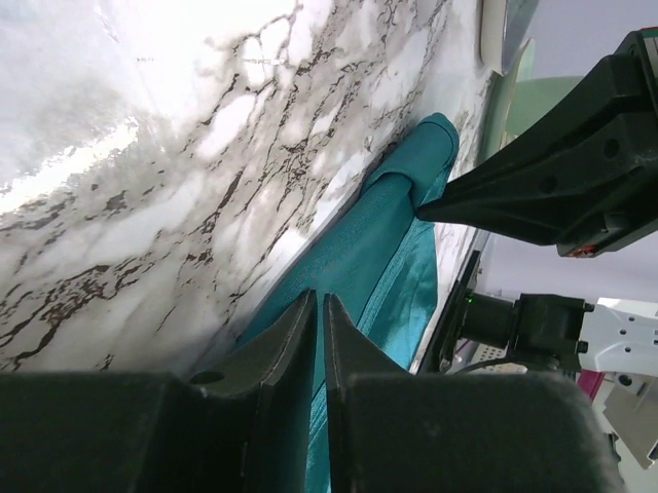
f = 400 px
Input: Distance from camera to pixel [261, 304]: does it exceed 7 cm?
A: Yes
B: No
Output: A: Yes
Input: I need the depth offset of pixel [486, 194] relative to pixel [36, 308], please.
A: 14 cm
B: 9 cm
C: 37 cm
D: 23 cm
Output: A: 14 cm
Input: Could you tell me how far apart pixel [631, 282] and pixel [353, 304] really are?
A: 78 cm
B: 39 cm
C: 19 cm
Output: A: 78 cm
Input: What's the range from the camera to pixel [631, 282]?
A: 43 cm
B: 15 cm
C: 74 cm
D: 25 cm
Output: C: 74 cm
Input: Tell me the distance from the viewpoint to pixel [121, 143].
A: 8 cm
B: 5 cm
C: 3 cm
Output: A: 8 cm
